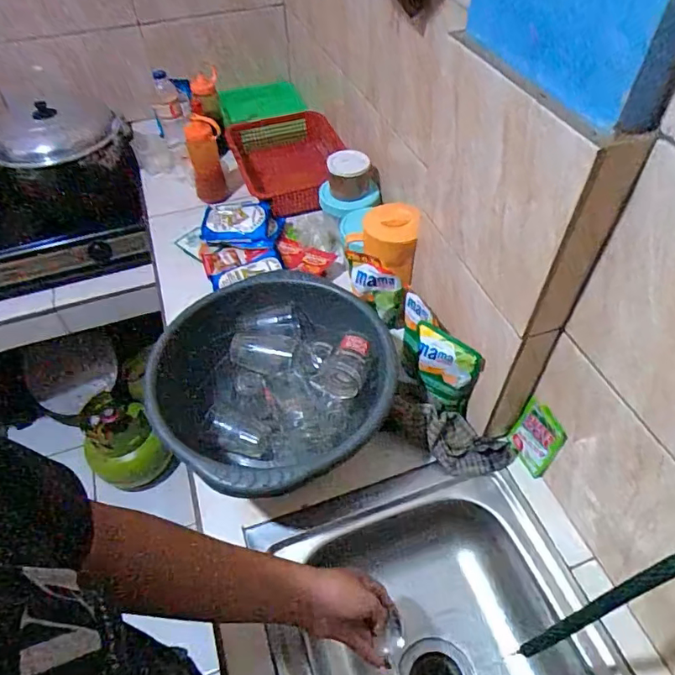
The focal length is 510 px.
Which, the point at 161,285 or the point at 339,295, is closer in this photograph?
the point at 339,295

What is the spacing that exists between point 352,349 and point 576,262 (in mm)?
319

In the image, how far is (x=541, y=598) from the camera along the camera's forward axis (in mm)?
721

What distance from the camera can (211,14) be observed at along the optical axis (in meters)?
1.567

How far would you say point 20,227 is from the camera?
4.225ft

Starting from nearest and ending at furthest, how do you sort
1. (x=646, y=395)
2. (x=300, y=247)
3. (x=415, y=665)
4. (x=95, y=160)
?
(x=646, y=395), (x=415, y=665), (x=300, y=247), (x=95, y=160)

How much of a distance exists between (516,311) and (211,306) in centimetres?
47.1

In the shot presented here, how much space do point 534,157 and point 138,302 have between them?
1.110 metres

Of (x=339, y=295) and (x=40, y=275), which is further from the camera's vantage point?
(x=40, y=275)

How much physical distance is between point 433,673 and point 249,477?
0.404 m

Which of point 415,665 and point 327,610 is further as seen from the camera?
point 415,665

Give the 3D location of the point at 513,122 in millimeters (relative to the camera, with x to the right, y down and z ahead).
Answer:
(192, -235, 551)

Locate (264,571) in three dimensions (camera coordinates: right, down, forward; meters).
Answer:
(-0.080, 0.253, 0.548)

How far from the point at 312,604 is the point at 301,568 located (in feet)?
0.127

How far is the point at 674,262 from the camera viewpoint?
45.9 cm

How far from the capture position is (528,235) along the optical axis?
1.879ft

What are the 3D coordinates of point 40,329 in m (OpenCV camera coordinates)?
(-0.795, -0.021, 1.355)

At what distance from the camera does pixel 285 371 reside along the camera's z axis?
75.9 cm

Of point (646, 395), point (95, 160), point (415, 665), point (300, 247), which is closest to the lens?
point (646, 395)

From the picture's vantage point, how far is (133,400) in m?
1.606

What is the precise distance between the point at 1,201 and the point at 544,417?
132.3 centimetres

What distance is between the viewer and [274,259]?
105.7cm

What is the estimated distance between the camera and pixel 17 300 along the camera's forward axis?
1.306 metres
